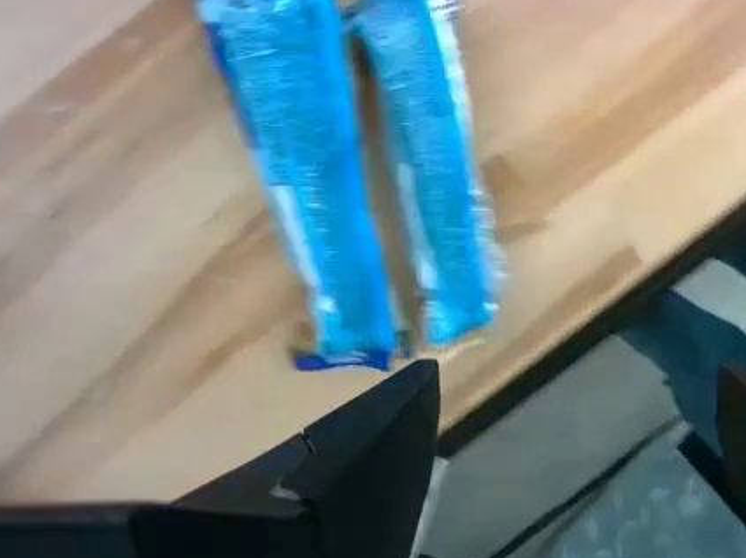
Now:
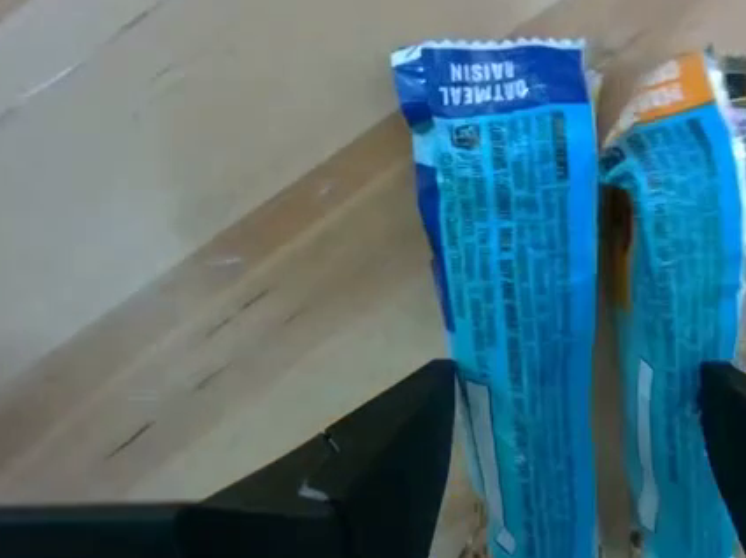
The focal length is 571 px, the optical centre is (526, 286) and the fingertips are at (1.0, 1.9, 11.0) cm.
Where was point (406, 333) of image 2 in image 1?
[221, 156]
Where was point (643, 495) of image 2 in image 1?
[421, 264]
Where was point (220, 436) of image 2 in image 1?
[78, 258]
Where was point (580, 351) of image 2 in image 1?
[349, 153]
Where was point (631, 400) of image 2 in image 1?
[398, 192]
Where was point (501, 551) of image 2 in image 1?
[323, 314]
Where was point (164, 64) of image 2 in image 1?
out of view
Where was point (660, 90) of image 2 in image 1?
out of view
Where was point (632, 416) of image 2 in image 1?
[401, 203]
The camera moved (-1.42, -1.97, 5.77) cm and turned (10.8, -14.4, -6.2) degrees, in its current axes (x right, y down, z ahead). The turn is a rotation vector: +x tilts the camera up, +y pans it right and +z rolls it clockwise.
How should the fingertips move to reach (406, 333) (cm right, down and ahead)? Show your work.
In image 1: (221, 156)
Lens distortion: small
Without the rotation = (221, 156) rotated by (-10.8, 14.4, 6.2) degrees = (400, 252)
Shift in y = 252 - 333 = -81 px
Pixels from centre = 252 - 286 = -34 px
Depth = (focal length * move down - pixels from centre * move ahead) / shift = (571 * (-1.97) - (-34) * 5.77) / (-81) = (-1124.87 - (-196.18)) / (-81) = -928.69 / (-81) = 11.5 cm
Right of the camera = (x - centre x) * depth / focal length = (406 - 526) * 11.5 / 571 = -2.4 cm
Down from the camera = (y - centre y) * depth / focal length = (333 - 286) * 11.5 / 571 = 0.9 cm
From the fingertips = (right, down, depth) - fingertips = (-2.4, 0.9, 11.5) - (1.0, 1.9, 11.0) = (-3.4, -1.0, 0.5) cm
Would the fingertips close on that exact spot? maybe
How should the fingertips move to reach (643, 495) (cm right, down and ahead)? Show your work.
In image 1: (421, 264)
Lens distortion: small
Without the rotation = (421, 264) rotated by (-10.8, 14.4, 6.2) degrees = (563, 369)
Shift in y = 369 - 495 = -126 px
Pixels from centre = 369 - 286 = 83 px
Depth = (focal length * move down - pixels from centre * move ahead) / shift = (571 * (-1.97) - 83 * 5.77) / (-126) = (-1124.87 - 478.91) / (-126) = -1603.78 / (-126) = 12.7 cm
Right of the camera = (x - centre x) * depth / focal length = (643 - 526) * 12.7 / 571 = 2.6 cm
Down from the camera = (y - centre y) * depth / focal length = (495 - 286) * 12.7 / 571 = 4.6 cm
From the fingertips = (right, down, depth) - fingertips = (2.6, 4.6, 12.7) - (1.0, 1.9, 11.0) = (1.6, 2.7, 1.7) cm
Would the fingertips close on that exact spot? no
